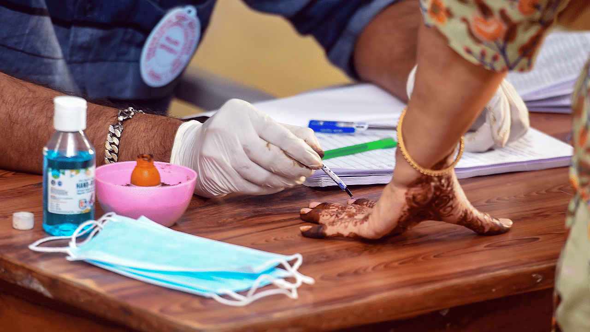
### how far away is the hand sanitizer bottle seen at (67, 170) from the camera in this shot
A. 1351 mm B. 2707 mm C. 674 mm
C

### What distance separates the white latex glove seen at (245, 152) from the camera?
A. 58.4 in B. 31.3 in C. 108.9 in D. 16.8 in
B

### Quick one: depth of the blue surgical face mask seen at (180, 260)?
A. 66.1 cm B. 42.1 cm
A

